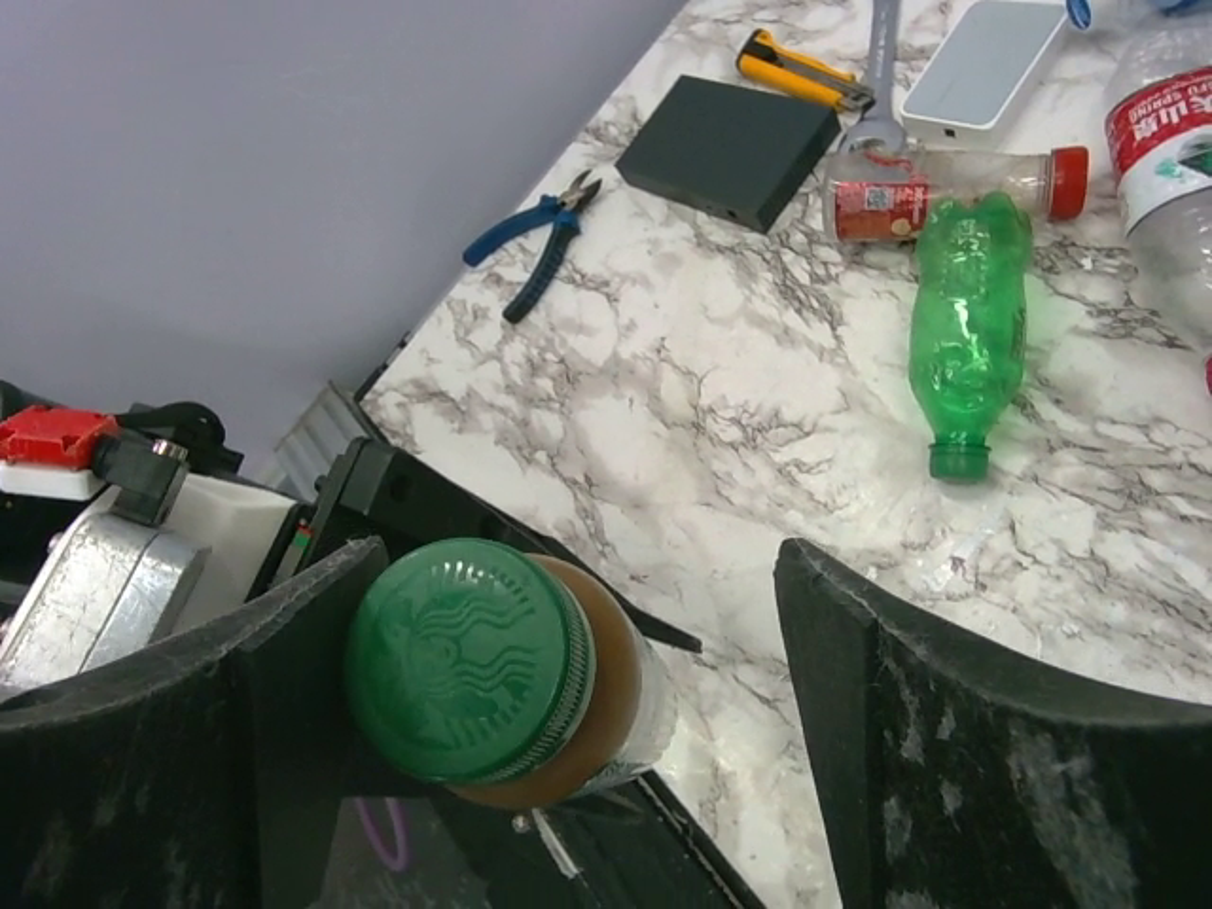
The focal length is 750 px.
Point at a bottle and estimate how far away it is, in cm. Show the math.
Pixel: (974, 247)
Edges: (958, 482), (977, 202)
Apparent size = sqrt((977 - 958)**2 + (482 - 202)**2) = 281 px
True size ~ 15.5 cm
Distance from the camera = focal length * true size / apparent size = 750 * 15.5 / 281 = 41.4 cm
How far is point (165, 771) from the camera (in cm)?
7.5
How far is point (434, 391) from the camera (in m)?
0.680
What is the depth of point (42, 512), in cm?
20.5
